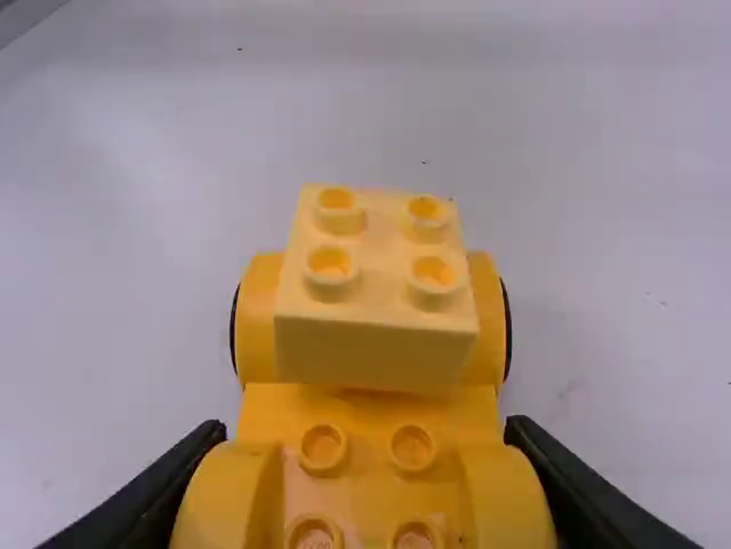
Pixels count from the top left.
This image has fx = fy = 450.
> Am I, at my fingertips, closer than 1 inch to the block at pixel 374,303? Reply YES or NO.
NO
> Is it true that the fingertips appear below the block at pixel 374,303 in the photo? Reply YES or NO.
YES
